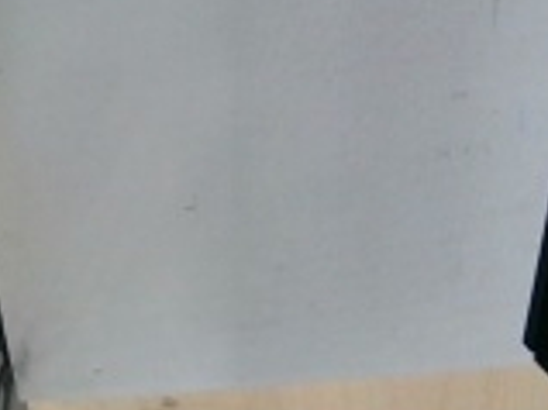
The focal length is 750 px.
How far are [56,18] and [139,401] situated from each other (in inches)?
8.54

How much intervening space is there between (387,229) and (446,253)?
0.03 meters

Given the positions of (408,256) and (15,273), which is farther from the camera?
(408,256)

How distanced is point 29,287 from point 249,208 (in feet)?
0.37

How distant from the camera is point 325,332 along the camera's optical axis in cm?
38.7

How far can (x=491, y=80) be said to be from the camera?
1.155 ft

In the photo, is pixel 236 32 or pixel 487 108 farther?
pixel 487 108

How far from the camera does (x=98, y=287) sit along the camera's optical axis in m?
0.36

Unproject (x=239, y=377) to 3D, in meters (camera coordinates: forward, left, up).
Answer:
(0.390, 0.019, -0.087)

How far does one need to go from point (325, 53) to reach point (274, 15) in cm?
2.8

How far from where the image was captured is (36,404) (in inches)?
15.96

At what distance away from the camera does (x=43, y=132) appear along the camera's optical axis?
32.5 centimetres

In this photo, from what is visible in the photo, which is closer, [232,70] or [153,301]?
[232,70]

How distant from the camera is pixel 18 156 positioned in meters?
0.33

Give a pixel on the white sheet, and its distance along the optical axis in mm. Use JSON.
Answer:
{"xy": [336, 63], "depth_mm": 337}

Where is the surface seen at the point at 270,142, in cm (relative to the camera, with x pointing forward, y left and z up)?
(34.5, 0.3, 2.8)

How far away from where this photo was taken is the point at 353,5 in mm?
329

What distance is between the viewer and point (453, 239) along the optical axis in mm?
378
